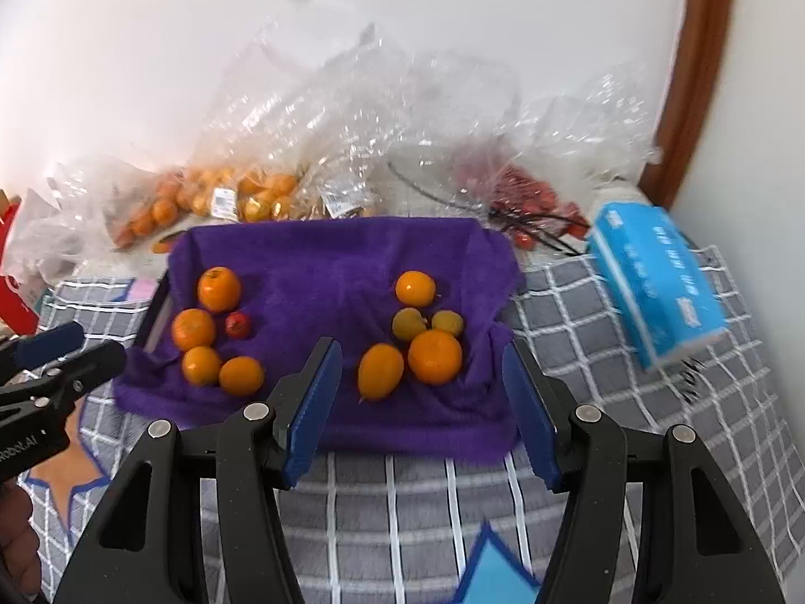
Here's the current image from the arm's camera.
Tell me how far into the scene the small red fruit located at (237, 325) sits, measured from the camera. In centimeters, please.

26.4 cm

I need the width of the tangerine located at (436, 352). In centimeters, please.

3.9 cm

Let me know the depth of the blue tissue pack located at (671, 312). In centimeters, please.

21.9 cm

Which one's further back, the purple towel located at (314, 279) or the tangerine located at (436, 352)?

the purple towel

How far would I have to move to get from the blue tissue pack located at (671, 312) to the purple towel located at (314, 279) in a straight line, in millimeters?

318 mm

